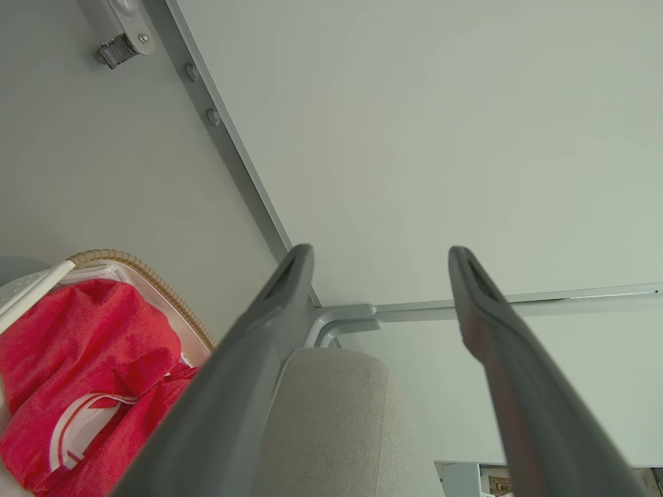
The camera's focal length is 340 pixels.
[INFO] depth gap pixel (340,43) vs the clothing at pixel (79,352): 242 millimetres.
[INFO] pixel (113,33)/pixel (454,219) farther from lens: Pixel (454,219).
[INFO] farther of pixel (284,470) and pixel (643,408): Pixel (643,408).
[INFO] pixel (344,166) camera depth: 734 millimetres.
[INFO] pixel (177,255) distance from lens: 666 millimetres.
